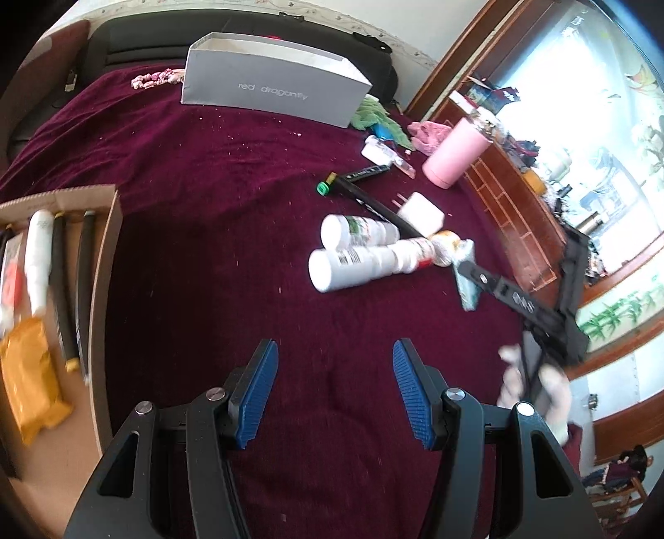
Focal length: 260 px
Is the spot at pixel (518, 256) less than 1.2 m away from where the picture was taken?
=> Yes
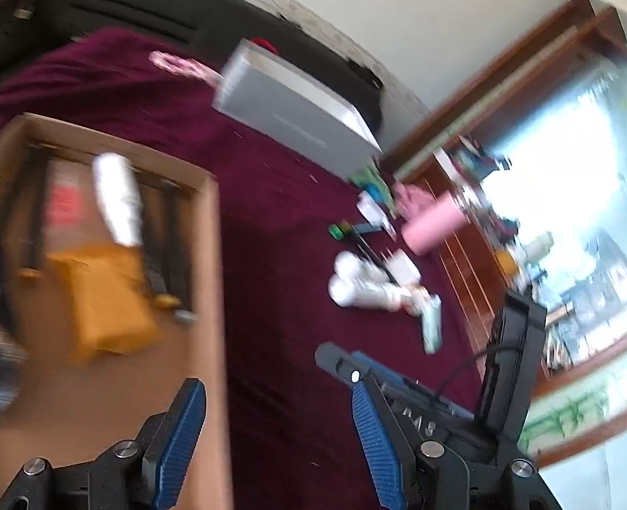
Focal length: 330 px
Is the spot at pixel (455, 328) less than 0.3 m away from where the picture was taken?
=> No
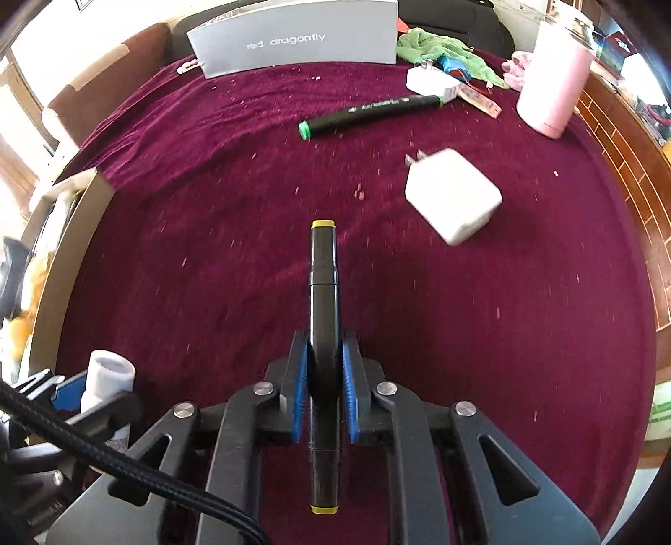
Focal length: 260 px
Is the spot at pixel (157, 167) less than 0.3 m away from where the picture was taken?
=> Yes
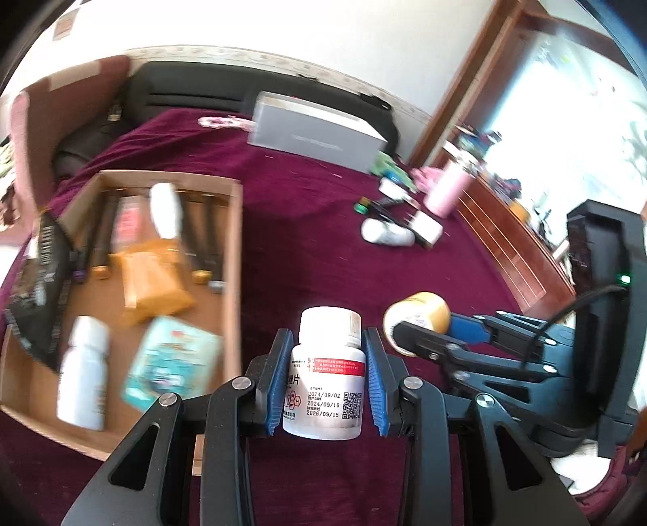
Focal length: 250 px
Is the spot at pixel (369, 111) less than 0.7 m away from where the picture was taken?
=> No
